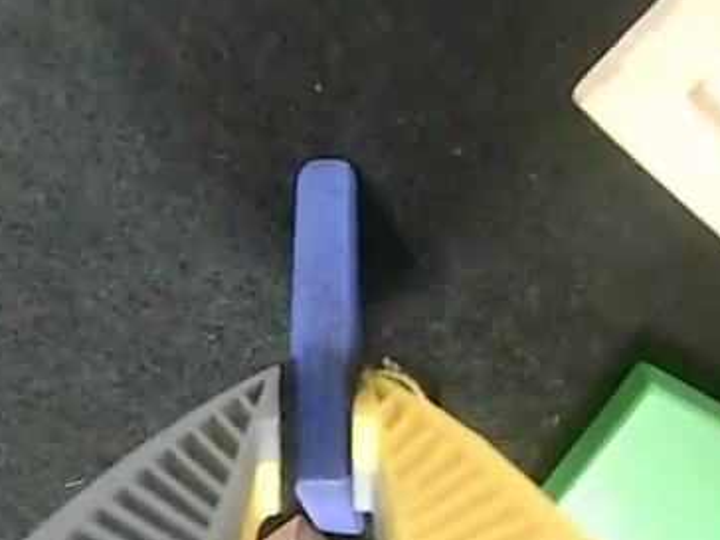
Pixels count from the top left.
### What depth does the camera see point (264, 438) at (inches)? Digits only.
4.4

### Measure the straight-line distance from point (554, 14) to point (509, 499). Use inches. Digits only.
2.5

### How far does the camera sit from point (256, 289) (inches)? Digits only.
5.6

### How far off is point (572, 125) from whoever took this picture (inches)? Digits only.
5.0

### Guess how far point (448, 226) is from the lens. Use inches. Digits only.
5.3

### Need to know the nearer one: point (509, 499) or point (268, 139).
point (509, 499)

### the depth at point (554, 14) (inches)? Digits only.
4.7

